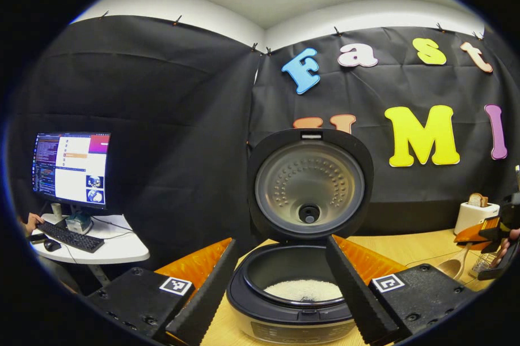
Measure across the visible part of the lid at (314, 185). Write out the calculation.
Actual span ≈ 21.7 cm
Edge pixels: (248, 185), (370, 185)
Span in pixels = 370 - 248 = 122 px
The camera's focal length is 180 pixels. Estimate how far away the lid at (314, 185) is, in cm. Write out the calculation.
Distance from the camera = focal length * actual span / span in pixels = 180 * 21.7 / 122 = 32.0 cm
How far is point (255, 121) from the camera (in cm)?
105.5
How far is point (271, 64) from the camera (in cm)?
107.1
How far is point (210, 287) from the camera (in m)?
0.069
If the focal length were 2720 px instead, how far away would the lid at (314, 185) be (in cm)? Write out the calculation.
Distance from the camera = focal length * actual span / span in pixels = 2720 * 21.7 / 122 = 483.8 cm
